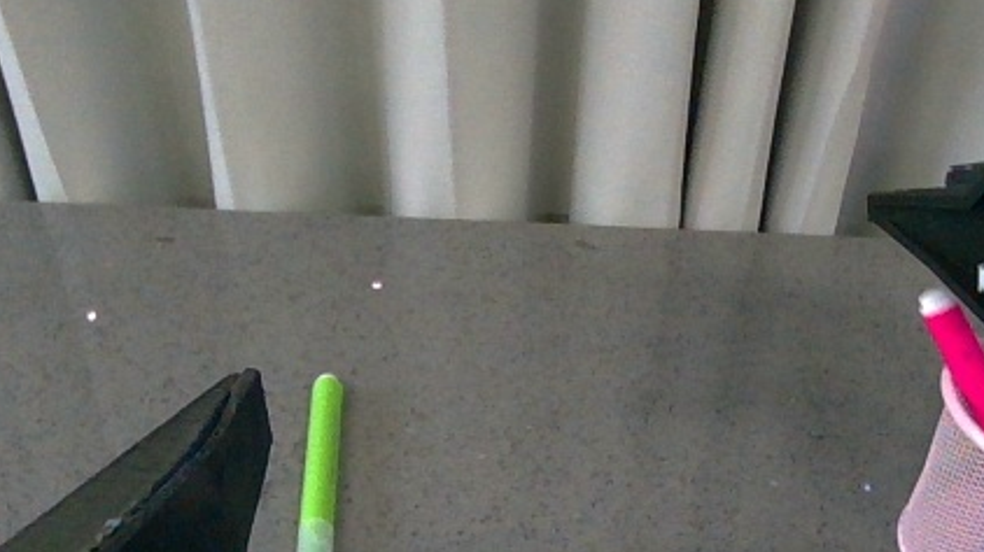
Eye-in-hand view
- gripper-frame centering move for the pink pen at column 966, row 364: right: 15.3 centimetres, down: 16.0 centimetres
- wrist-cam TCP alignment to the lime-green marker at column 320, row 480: left: 11.5 centimetres, down: 25.4 centimetres
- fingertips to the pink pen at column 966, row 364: 30.1 centimetres
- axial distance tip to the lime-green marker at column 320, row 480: 23.6 centimetres
